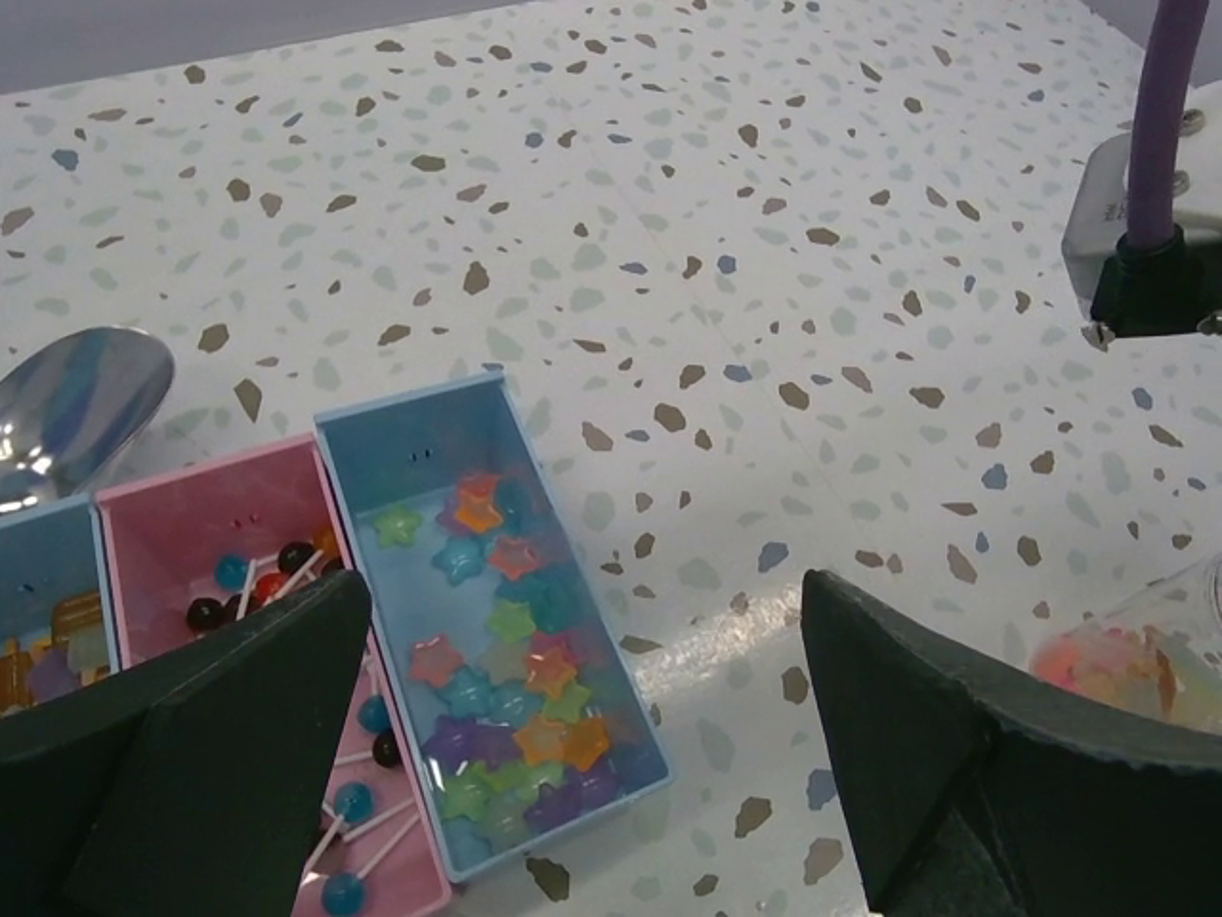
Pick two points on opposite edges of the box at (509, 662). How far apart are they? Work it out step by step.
Physical size ≈ 17.6 cm
Edge pixels: (424, 390), (563, 833)
Size in pixels = √((563 - 424)² + (833 - 390)²) = 464 px
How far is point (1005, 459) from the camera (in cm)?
39.7
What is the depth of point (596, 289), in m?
0.427
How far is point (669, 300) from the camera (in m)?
0.428
